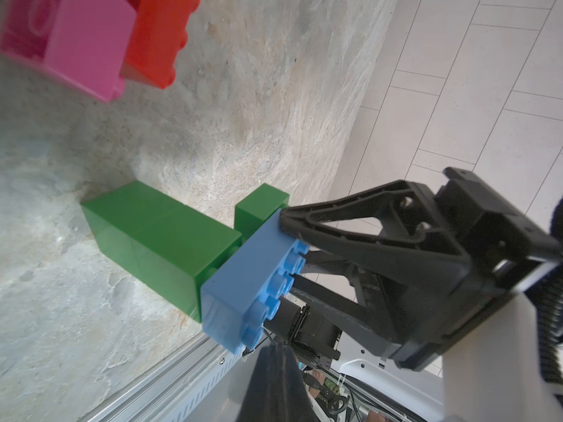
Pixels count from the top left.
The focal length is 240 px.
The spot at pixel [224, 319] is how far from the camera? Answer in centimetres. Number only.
9.0
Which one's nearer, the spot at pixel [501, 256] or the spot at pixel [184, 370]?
spot at pixel [501, 256]
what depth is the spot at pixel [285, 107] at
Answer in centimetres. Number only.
25.7
